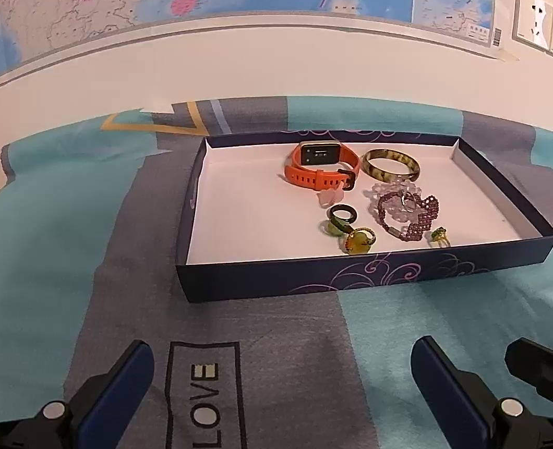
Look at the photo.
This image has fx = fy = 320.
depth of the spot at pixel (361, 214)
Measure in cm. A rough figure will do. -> 26 centimetres
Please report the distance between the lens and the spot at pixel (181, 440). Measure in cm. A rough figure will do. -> 12 centimetres
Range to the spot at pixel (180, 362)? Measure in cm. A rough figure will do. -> 16 centimetres
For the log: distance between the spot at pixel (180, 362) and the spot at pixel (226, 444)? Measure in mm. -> 53 millimetres
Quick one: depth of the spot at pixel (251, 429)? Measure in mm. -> 129 millimetres
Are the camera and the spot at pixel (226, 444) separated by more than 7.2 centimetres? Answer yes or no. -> Yes
